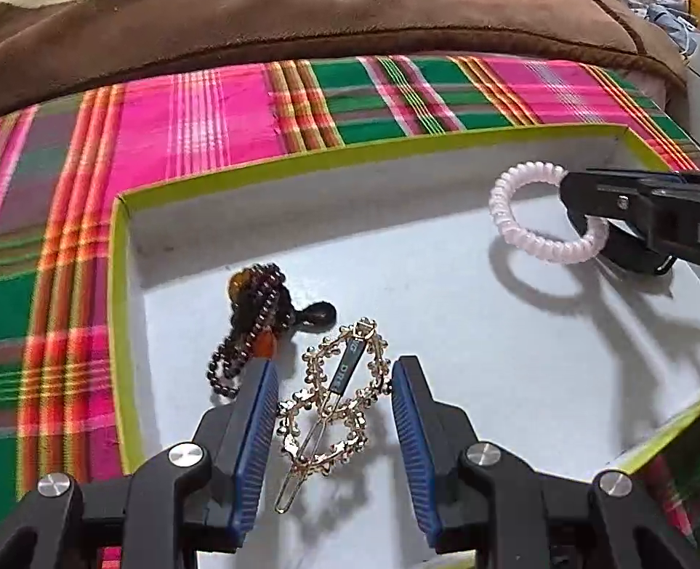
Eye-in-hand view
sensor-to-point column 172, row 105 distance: 24.0 centimeters.
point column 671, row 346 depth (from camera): 16.8 centimeters.
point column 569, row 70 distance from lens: 33.4 centimeters.
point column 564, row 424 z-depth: 14.5 centimeters.
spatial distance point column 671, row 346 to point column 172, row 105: 30.2 centimeters.
